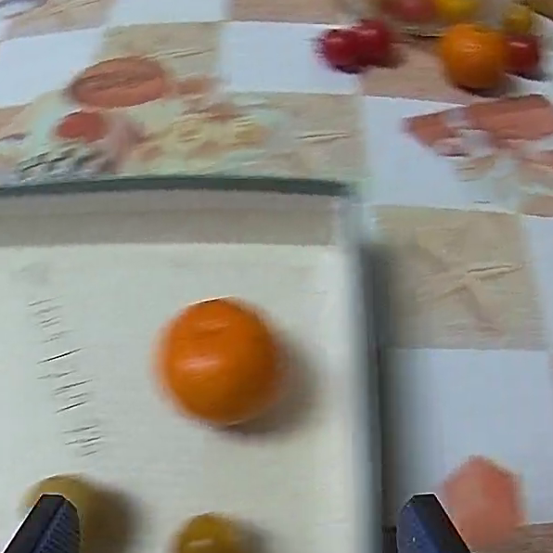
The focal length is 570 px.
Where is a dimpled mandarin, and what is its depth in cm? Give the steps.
Position in the image: (220, 362)
Edges: (183, 311), (257, 414)
Size in the image = √((257 - 183)² + (414 - 311)²) = 127 px
Physical size ≈ 3.7 cm
Depth = focal length · physical size / size in the image = 570 · 3.7 / 127 = 16.6 cm
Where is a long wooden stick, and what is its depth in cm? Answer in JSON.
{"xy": [549, 2], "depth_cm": 27.4}
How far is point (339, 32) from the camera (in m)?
0.243
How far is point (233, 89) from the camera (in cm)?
24.8
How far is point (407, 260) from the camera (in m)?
0.210
